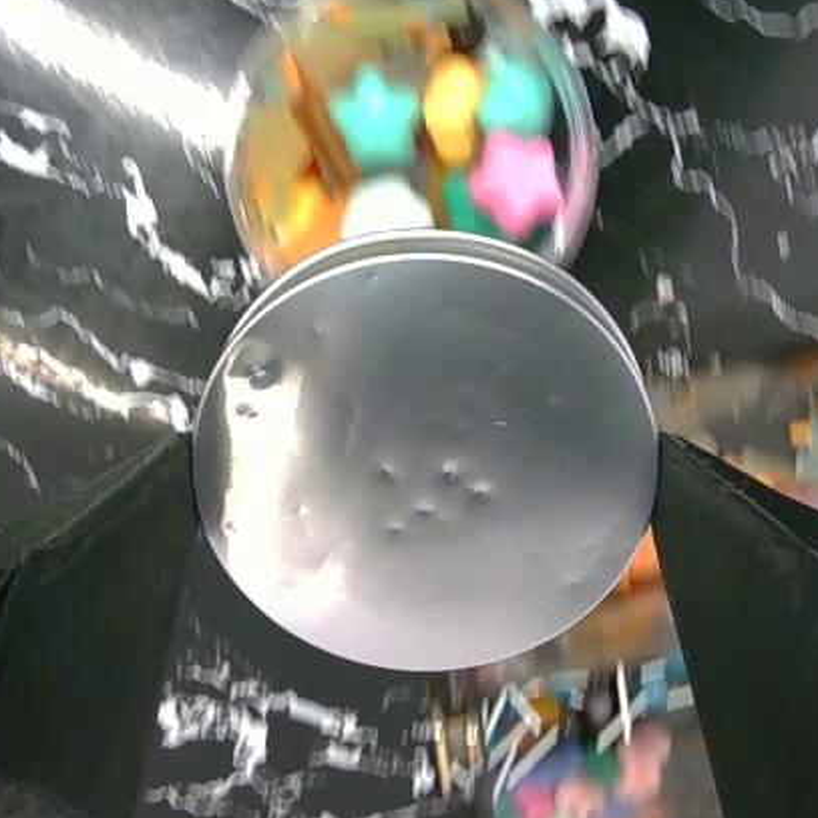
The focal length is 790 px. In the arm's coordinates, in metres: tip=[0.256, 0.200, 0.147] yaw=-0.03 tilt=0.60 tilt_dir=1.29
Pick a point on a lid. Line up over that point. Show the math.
Lid: at (429, 439)
Where the gripper would land: (424, 454)
Error right in the picture ≈ -0.001 m
Error up in the picture ≈ 0.007 m
Picture right, in the arm's axes = (cos(yaw), sin(yaw)) = (cos(-0.03), sin(-0.03)) = (1.000, -0.030)
Picture up, in the arm's axes = (-sin(yaw), cos(yaw)) = (0.030, 1.000)
Move = error right × picture right + error up × picture up = -0.001 × (1.000, -0.030) + 0.007 × (0.030, 1.000) = (-0.001, 0.007) m
Target = tip + move = (0.256, 0.200) + (-0.001, 0.007) = (0.255, 0.207) m
Distance to move = √((-0.001)² + 0.007²) = 0.007 m
Lined up before the move (within 0.02 m)? 0.007 < 0.02, so yes
